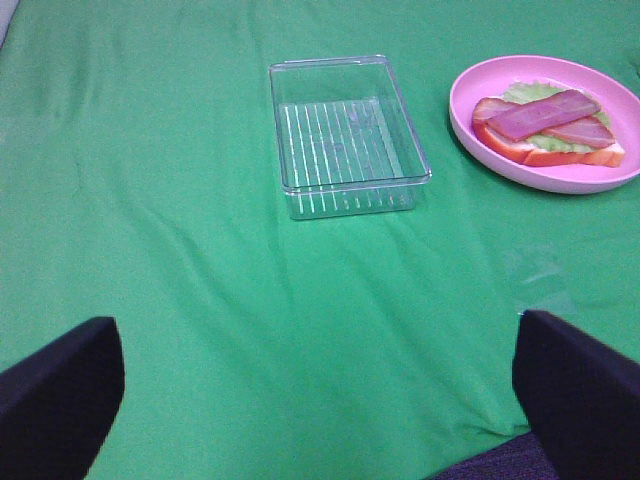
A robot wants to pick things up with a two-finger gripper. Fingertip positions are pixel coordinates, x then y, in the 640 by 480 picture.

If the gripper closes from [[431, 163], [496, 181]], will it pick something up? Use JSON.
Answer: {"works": false, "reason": "misses"}

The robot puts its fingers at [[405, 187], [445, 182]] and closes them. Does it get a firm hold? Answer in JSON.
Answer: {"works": false, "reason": "off_balance"}

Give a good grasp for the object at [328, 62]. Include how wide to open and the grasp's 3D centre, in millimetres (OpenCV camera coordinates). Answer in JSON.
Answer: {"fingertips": [[381, 134], [418, 128]], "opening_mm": 41, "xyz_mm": [85, -90, 513]}

